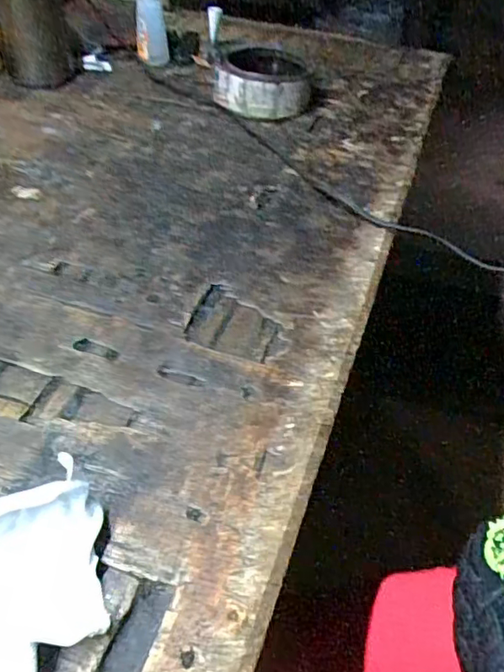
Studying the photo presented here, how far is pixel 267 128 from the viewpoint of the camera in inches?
23.29

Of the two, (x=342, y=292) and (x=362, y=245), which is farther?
(x=362, y=245)

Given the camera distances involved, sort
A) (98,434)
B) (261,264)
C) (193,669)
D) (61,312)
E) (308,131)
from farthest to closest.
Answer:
(308,131) → (261,264) → (61,312) → (98,434) → (193,669)

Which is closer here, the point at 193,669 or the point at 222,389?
the point at 193,669

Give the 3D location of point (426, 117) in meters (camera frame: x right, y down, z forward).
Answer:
(0.192, -0.239, 0.644)

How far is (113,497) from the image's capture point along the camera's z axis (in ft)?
0.934

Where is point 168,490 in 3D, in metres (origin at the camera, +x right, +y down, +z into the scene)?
(-0.043, 0.080, 0.289)

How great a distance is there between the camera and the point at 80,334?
366 millimetres

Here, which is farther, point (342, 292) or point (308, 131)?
point (308, 131)

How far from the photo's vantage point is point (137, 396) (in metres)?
0.332

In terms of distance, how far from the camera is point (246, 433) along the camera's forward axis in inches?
12.58

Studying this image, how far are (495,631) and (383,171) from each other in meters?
0.418

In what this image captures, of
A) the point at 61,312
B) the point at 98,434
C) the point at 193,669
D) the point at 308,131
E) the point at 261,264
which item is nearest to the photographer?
the point at 193,669

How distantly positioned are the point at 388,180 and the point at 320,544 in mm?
400

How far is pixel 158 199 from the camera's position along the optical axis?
487mm

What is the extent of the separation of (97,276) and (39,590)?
23.2 cm

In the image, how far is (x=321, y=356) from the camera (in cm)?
36.7

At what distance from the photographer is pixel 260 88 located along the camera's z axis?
0.583 m

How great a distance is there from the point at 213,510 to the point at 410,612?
0.177 metres

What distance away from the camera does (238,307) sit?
0.397m

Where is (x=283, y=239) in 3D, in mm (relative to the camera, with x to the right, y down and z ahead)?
(25, -76, 454)

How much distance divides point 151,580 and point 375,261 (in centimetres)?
28.9

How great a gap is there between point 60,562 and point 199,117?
487mm
